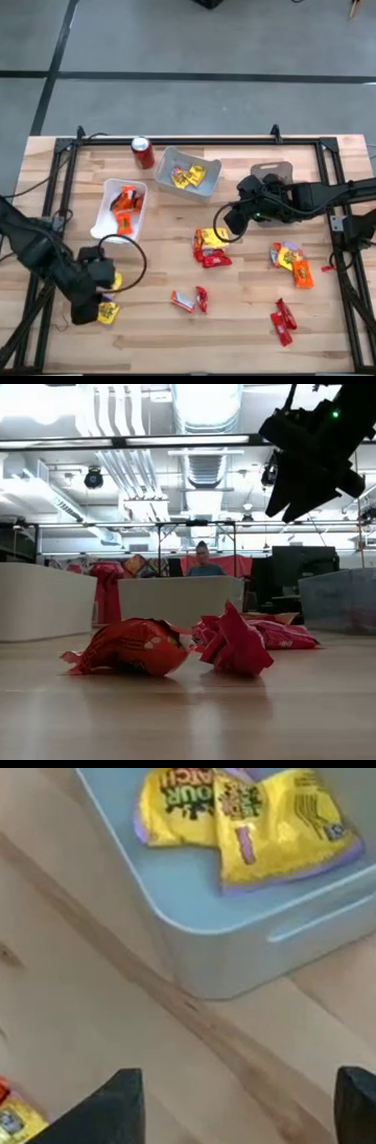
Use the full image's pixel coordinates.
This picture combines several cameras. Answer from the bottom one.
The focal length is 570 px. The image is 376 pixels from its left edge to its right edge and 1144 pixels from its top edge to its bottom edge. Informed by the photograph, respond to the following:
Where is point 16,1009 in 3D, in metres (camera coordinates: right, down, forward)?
(-0.085, 0.027, 0.287)

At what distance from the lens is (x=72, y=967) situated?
29.7 cm

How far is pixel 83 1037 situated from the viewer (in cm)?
27.8

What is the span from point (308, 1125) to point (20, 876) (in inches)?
8.03

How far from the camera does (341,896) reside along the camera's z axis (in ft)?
0.76

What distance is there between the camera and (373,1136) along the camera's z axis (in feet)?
0.30

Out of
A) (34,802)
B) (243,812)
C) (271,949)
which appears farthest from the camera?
(34,802)

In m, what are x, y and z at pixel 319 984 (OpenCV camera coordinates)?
(0.066, 0.015, 0.286)

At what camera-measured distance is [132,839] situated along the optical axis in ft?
1.08

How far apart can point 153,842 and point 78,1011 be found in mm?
102

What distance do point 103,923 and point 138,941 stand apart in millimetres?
22

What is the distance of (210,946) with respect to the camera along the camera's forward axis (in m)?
0.22

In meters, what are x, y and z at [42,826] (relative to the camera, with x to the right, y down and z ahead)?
(-0.084, -0.074, 0.341)

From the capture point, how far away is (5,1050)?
0.908ft

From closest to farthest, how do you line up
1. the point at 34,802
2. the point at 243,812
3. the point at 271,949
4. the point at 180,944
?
the point at 180,944 → the point at 271,949 → the point at 243,812 → the point at 34,802

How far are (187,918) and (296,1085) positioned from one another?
10.3 centimetres

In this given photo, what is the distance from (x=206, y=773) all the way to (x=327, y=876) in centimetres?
8.8

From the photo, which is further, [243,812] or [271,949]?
[243,812]

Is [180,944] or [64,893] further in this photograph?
[64,893]

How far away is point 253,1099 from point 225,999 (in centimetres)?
5.2

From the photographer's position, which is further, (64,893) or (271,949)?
(64,893)

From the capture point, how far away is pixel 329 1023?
276mm

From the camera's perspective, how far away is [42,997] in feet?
0.95
